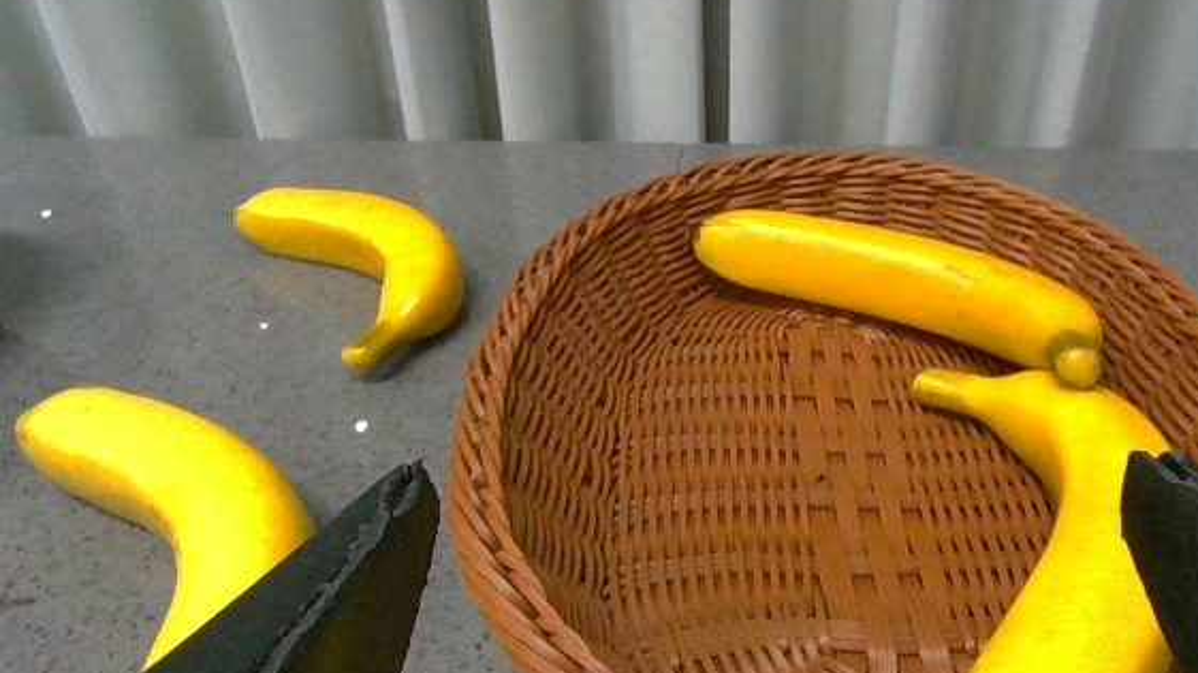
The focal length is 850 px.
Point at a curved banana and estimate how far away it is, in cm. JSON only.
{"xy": [962, 293], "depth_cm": 35.6}
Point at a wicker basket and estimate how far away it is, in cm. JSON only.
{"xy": [748, 565], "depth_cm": 28.0}
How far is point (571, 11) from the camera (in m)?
0.636
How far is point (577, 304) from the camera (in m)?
0.348
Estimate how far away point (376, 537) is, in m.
0.087
